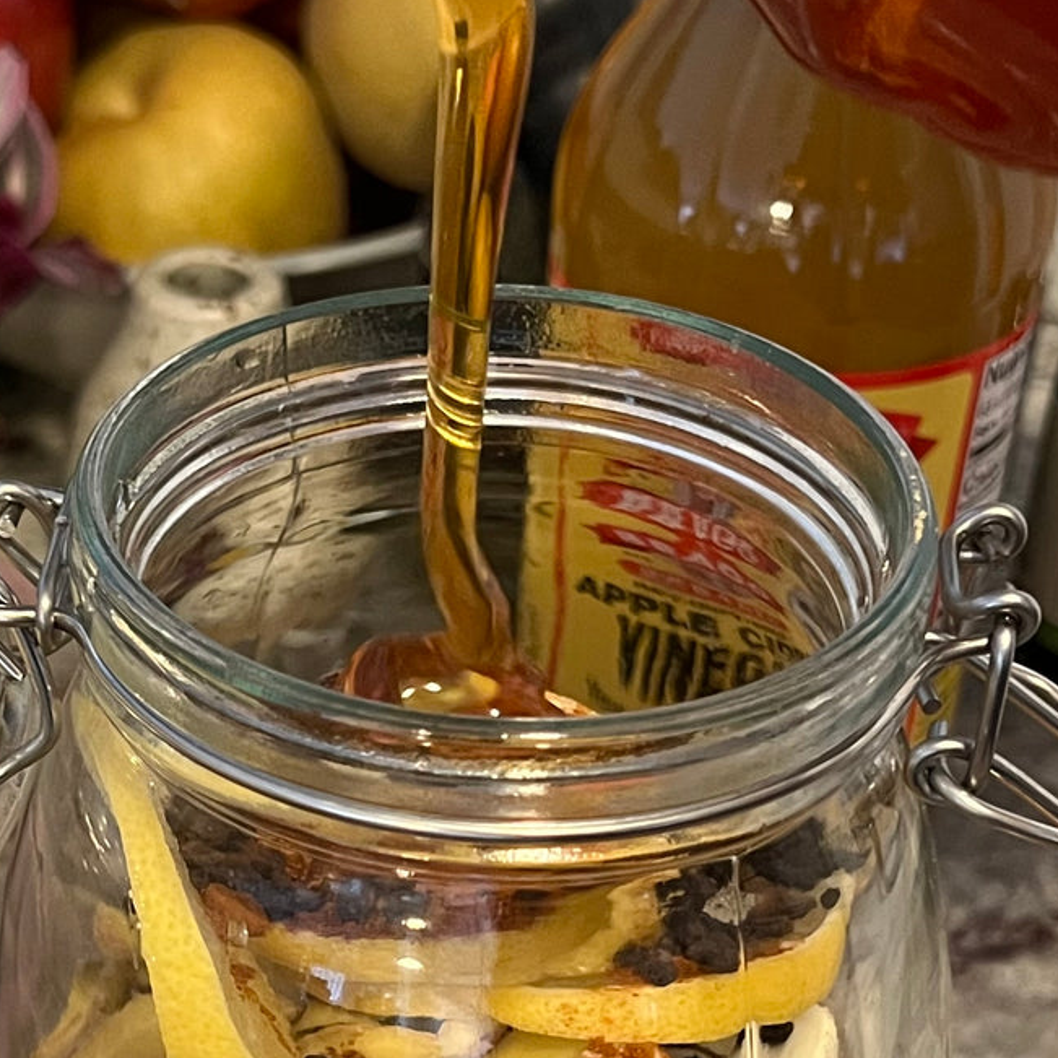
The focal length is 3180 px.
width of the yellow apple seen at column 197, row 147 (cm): 6.3
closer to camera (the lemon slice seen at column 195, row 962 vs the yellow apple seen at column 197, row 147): lemon slice
